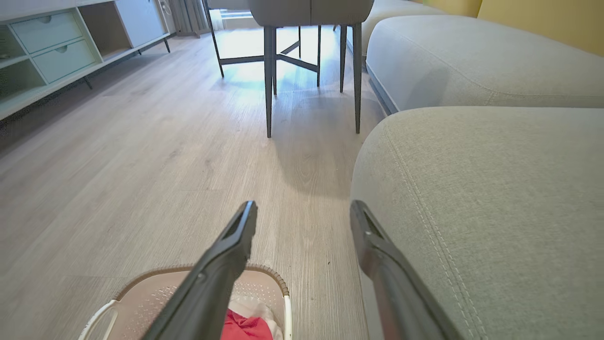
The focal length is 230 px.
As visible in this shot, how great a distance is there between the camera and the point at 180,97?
1407 mm

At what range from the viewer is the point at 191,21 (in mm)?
2627

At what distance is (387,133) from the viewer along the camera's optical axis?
370 millimetres

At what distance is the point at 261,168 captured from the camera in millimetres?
840

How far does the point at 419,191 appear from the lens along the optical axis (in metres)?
0.263

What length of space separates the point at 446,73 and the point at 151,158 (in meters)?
1.071

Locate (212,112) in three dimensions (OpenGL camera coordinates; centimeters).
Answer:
(-47.1, 29.3, -122.5)

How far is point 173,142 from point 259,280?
851mm

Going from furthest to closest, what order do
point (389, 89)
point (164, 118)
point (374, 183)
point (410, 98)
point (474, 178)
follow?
point (164, 118) > point (389, 89) > point (410, 98) > point (374, 183) > point (474, 178)

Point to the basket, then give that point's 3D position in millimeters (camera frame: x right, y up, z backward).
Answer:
(156, 293), at (-254, -220, -399)

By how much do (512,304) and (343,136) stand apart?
83.8 centimetres

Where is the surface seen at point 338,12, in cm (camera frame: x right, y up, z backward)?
(12.1, 50.2, -74.6)

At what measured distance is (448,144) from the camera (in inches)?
11.49

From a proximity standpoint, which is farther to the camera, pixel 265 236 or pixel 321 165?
pixel 321 165

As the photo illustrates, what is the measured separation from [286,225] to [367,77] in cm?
121.3

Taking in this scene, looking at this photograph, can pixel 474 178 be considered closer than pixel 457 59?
Yes

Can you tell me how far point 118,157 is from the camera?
3.126 feet

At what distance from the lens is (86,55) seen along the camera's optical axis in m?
1.381
